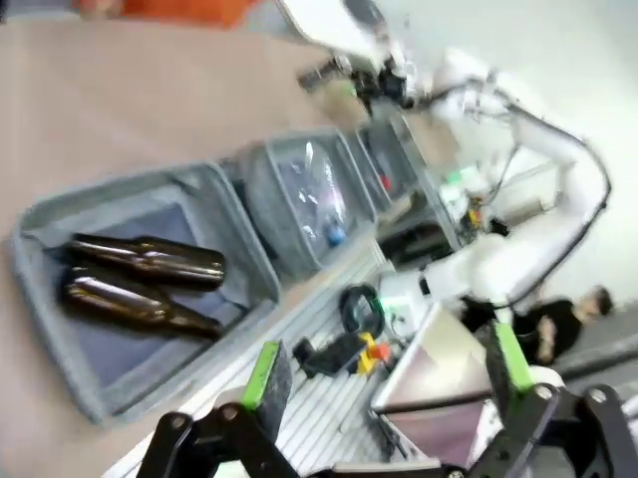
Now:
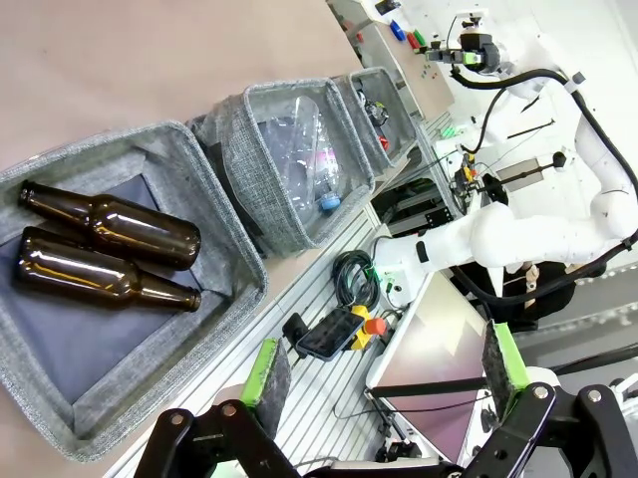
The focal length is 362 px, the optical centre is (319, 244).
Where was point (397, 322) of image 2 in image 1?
[401, 351]
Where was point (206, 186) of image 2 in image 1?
[232, 214]
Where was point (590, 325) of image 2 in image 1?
[598, 357]
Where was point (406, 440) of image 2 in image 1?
[408, 457]
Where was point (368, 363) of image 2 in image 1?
[373, 388]
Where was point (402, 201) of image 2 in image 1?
[409, 245]
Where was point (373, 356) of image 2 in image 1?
[377, 381]
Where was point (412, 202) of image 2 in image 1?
[419, 246]
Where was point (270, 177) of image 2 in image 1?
[285, 209]
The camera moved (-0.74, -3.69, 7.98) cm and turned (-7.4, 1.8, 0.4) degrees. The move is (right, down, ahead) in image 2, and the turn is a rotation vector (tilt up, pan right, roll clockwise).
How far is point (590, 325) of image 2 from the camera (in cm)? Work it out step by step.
Match in image 1: (598, 357)
Lens distortion: too large to triangulate
Depth ~ 240.2 cm
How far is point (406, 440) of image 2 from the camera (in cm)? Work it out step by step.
Match in image 1: (408, 457)
Lens distortion: too large to triangulate
Depth ~ 79.1 cm
